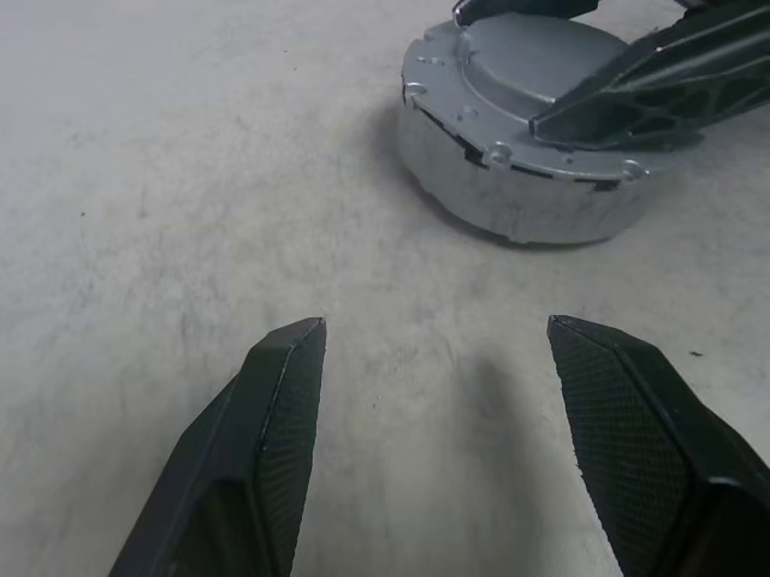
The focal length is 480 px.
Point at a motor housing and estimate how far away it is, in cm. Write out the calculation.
Location: (516, 198)
Edge pixels: (398, 122), (716, 122)
Span in pixels = 716 - 398 = 318 px
True span ~ 8.4 cm
Depth = focal length * true span / span in pixels = 480 * 8.4 / 318 = 12.7 cm
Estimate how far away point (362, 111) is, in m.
0.182
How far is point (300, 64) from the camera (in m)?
0.201
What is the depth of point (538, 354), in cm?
12.0
